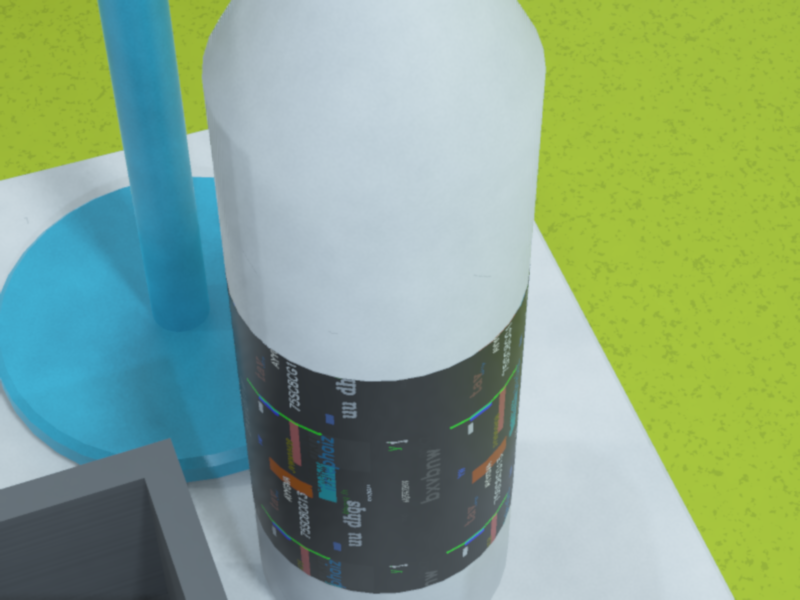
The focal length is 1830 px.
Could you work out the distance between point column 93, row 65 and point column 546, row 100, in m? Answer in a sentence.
As the crow flies, point column 93, row 65 to point column 546, row 100 is 0.54 metres.
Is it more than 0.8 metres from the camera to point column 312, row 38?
no
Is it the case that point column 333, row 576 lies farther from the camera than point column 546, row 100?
no
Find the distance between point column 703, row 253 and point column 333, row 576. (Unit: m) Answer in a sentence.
distance from point column 703, row 253 to point column 333, row 576 is roughly 1.44 metres
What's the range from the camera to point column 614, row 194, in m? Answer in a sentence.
As far as I can tell, point column 614, row 194 is 2.03 metres from the camera.
